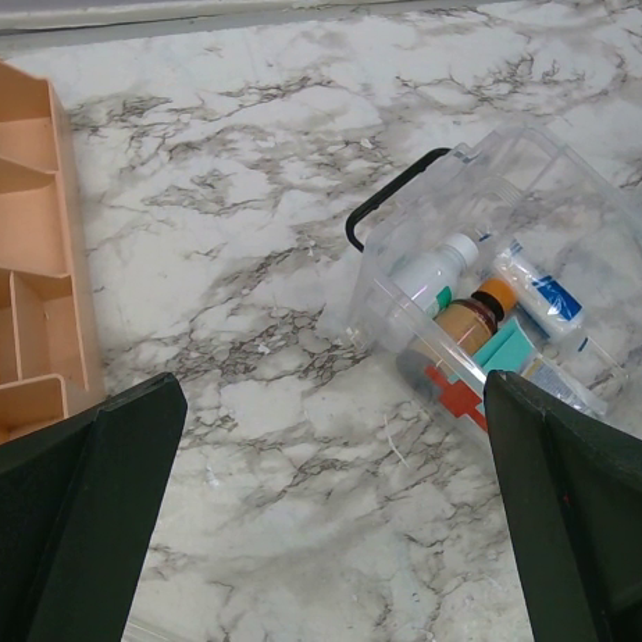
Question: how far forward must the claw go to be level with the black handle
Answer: roughly 19 centimeters

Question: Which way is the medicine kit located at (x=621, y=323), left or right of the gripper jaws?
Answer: right

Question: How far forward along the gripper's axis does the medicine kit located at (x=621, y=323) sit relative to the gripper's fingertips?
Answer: roughly 20 centimeters

